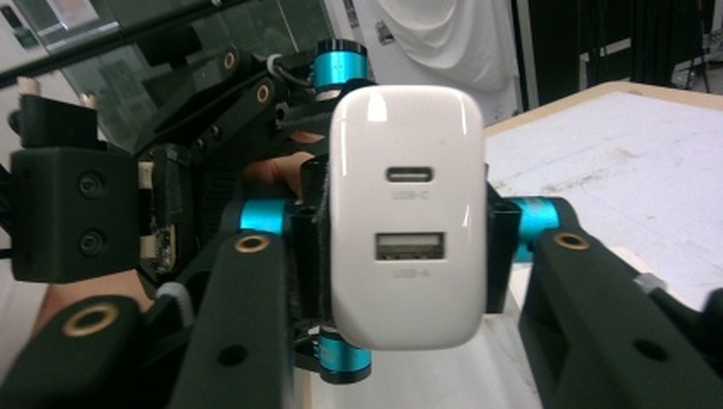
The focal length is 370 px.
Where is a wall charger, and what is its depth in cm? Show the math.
Pixel: (408, 218)
Opposite edges: (406, 86), (406, 350)
Span in pixels = 350 - 86 = 264 px
True span ≈ 5.7 cm
Distance from the camera = focal length · true span / span in pixels = 370 · 5.7 / 264 = 8.0 cm
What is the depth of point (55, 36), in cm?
181.5
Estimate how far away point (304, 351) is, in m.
0.114
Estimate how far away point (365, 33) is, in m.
1.689
